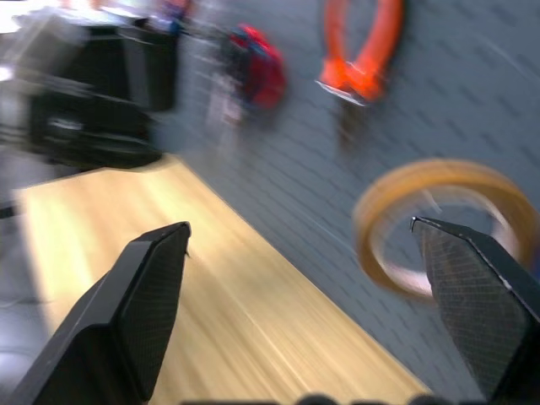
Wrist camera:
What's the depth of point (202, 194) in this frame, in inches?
23.3 in

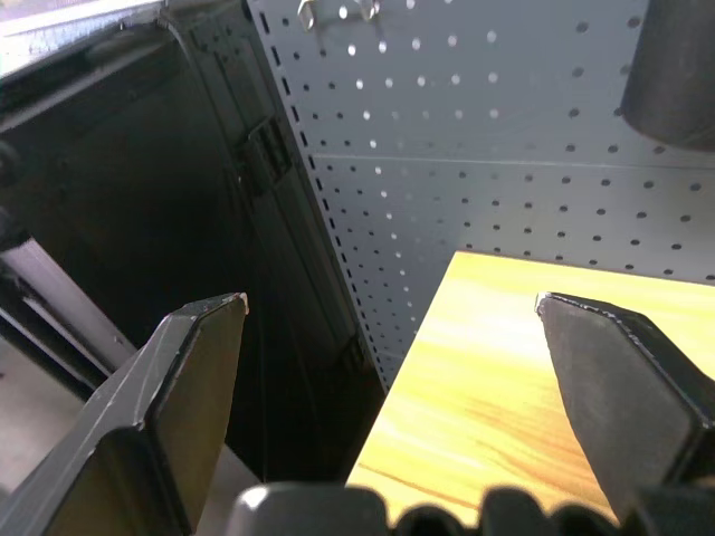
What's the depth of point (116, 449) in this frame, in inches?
2.4 in

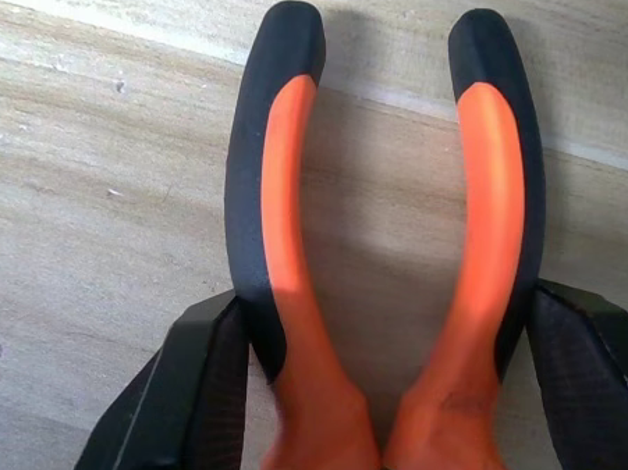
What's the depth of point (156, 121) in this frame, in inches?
4.6 in

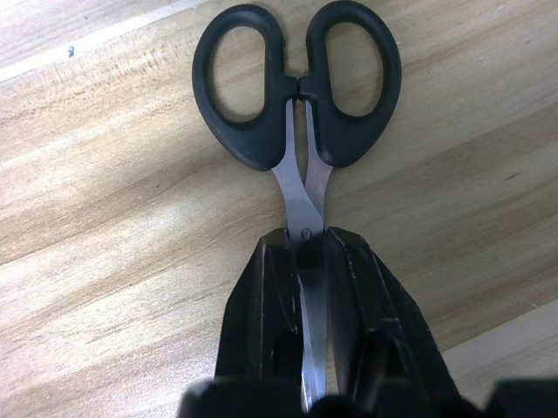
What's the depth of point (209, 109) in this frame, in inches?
4.2 in

